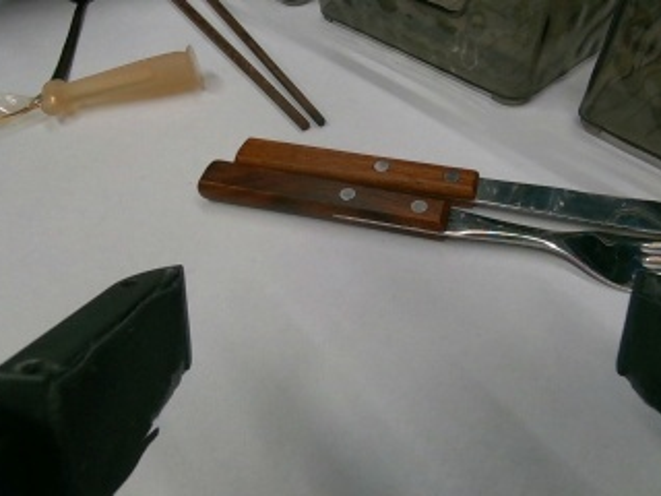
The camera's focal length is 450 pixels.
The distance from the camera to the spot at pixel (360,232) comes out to 16.4 cm.
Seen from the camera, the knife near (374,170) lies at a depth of 16.9 cm.
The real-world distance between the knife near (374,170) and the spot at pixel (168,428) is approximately 10.9 cm.
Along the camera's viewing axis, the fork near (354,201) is 16.2 cm out.
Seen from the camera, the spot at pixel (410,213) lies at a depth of 15.6 cm.
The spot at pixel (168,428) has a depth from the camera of 12.8 cm.
